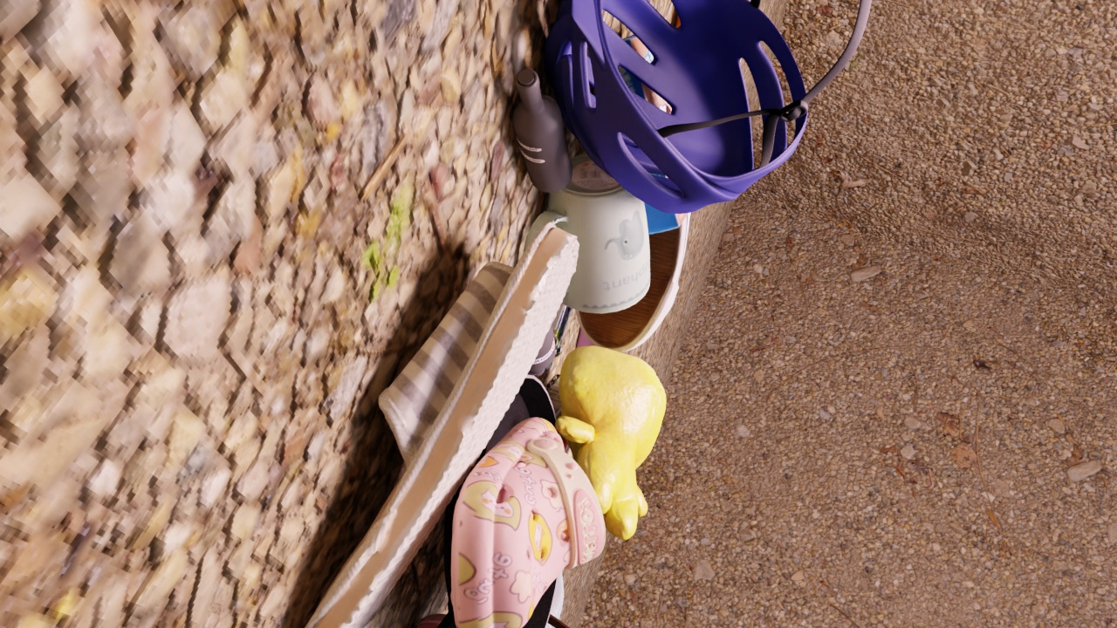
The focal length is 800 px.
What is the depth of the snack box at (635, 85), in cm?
65.7
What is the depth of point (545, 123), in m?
0.476
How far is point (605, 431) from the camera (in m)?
0.683
